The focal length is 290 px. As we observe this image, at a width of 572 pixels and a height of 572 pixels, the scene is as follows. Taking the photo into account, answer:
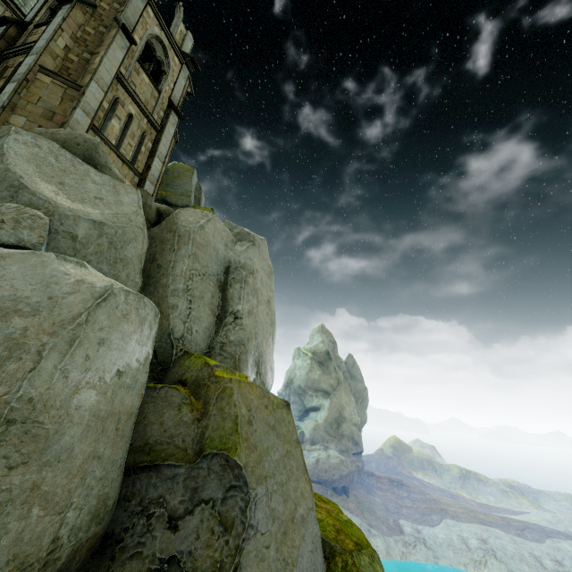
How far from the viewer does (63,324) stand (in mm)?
4504

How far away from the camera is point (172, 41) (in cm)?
1775

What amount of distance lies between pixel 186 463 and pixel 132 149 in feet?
49.8

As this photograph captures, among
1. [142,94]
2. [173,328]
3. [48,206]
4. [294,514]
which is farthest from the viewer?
[142,94]

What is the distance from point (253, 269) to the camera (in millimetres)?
14711

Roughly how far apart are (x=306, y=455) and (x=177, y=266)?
4389 centimetres

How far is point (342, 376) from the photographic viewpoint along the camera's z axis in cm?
5794

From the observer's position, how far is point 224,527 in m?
6.24

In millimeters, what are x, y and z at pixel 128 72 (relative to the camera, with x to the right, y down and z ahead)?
(-8075, -10912, 14641)

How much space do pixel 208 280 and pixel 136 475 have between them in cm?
722

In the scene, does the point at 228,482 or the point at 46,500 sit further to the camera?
the point at 228,482

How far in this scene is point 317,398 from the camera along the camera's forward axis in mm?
54562

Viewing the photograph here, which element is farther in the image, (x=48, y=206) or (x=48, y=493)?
(x=48, y=206)

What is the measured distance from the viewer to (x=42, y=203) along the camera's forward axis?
22.5 feet

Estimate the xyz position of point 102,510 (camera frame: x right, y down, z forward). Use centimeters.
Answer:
(-346, 423, 538)

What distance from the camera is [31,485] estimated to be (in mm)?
3984

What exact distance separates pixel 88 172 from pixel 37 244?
443 centimetres

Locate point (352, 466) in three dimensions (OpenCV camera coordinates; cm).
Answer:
(1035, 2800, 4447)

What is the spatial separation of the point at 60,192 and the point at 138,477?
24.5 ft

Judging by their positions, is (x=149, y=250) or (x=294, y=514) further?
(x=149, y=250)

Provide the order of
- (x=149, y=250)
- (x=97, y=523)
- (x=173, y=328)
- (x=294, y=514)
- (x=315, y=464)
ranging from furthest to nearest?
(x=315, y=464), (x=149, y=250), (x=173, y=328), (x=294, y=514), (x=97, y=523)

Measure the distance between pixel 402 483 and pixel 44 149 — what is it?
6520 centimetres

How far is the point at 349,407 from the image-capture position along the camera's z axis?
54.8 meters
